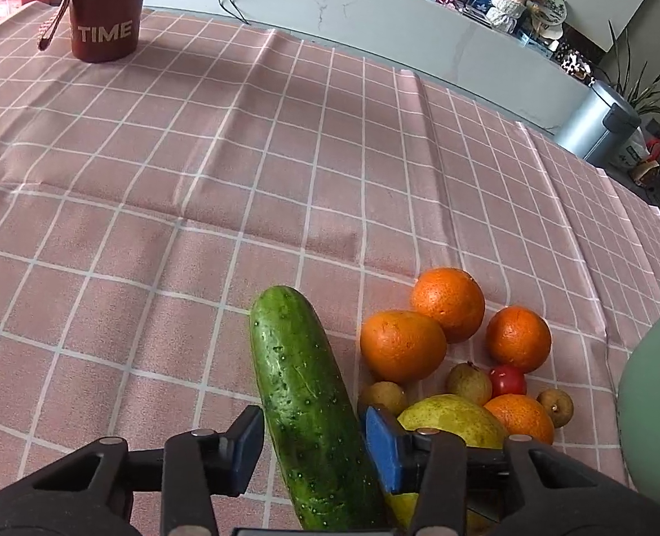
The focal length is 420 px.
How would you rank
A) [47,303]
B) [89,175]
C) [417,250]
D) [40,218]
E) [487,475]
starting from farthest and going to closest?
1. [417,250]
2. [89,175]
3. [40,218]
4. [47,303]
5. [487,475]

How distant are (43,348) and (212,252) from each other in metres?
0.111

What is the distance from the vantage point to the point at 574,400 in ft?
0.863

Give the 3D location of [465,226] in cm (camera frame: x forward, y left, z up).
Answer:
(33.1, -11.1, 3.5)

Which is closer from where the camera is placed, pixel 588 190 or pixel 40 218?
pixel 40 218

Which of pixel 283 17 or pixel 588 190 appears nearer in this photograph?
pixel 588 190

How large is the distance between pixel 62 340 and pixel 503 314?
251 mm

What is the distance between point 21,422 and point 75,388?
34mm

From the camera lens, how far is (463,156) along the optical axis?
1.325ft

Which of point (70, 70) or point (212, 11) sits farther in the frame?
point (212, 11)

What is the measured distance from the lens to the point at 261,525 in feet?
0.527

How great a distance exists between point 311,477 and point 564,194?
17.76 inches

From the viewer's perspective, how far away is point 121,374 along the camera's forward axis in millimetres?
180

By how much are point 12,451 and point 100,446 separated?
11.6 cm

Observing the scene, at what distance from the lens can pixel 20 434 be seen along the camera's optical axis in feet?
0.475

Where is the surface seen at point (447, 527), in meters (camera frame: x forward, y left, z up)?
(0.059, -0.020, -0.043)

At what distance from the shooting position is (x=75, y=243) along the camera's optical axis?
0.698 ft

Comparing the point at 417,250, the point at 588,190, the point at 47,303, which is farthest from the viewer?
the point at 588,190

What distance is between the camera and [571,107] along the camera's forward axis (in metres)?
1.625

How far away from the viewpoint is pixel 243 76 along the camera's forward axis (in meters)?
0.370

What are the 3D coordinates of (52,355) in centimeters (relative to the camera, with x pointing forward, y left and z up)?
(17.3, 13.7, -4.0)

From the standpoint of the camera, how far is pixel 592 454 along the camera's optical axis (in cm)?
24.0

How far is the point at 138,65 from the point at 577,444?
1.603 feet
